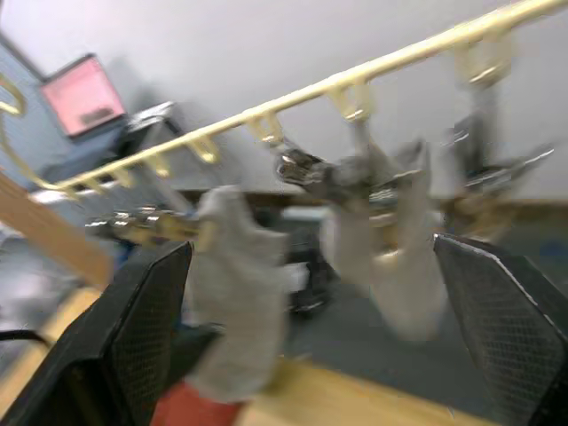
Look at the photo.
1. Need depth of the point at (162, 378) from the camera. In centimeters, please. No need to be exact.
The point at (162, 378) sits about 8cm away.
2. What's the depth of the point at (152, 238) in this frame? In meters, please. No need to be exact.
It's roughly 0.19m from the lens.
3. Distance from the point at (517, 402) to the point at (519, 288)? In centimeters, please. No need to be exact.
Estimated: 2cm.
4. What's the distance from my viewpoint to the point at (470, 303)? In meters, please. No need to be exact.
0.09m.
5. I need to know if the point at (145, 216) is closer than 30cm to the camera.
Yes.
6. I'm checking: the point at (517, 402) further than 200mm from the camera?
No.
